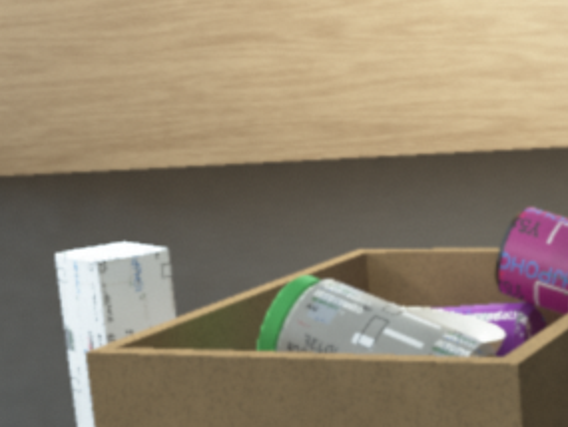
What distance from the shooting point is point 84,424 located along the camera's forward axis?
3.876 feet

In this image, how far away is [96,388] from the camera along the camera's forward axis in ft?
2.995

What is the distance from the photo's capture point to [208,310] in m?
1.022

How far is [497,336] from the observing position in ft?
3.473

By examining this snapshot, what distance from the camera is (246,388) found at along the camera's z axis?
85.6 centimetres

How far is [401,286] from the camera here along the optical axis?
1225 mm

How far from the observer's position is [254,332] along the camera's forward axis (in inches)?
42.07

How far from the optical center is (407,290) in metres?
1.222

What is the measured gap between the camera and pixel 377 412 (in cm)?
81.2
